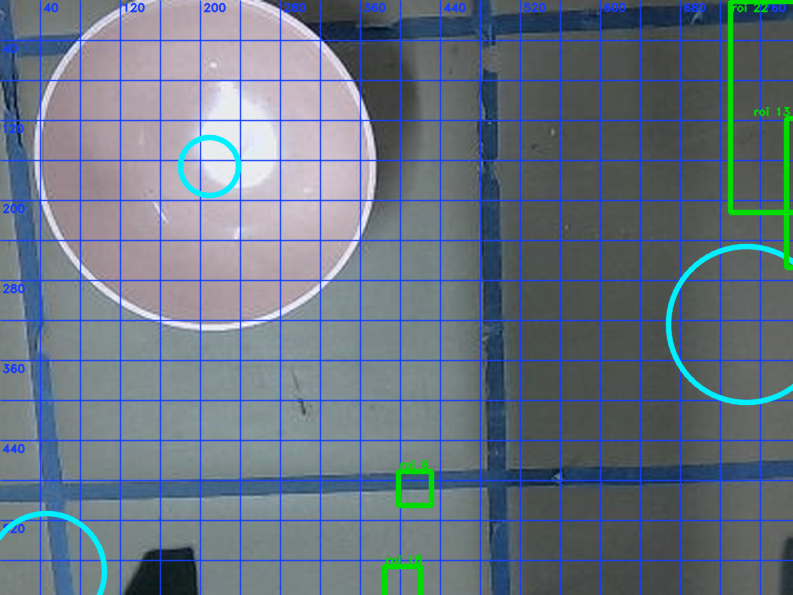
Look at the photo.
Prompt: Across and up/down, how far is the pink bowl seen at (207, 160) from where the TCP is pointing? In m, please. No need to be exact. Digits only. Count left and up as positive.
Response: 0.11, 0.06

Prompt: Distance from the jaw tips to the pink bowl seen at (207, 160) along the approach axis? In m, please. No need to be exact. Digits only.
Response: 0.33

